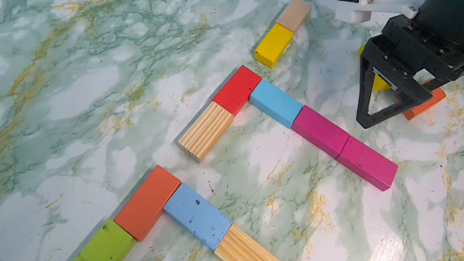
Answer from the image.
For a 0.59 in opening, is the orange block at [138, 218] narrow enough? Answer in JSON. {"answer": false}
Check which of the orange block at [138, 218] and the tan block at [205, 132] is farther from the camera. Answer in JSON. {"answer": "tan block"}
